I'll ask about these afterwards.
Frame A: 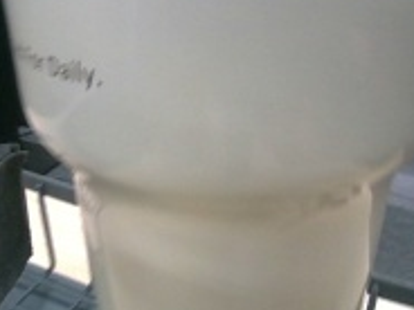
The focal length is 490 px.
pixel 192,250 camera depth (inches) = 3.8
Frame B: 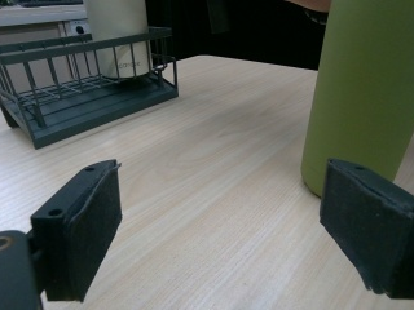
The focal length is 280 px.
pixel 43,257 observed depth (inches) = 2.5
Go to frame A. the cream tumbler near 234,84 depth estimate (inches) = 2.9
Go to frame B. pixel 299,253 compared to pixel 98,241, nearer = pixel 98,241
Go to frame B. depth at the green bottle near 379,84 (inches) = 6.7
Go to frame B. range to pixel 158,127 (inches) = 14.3
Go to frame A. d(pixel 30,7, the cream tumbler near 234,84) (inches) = 1.5
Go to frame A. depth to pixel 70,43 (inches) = 3.1
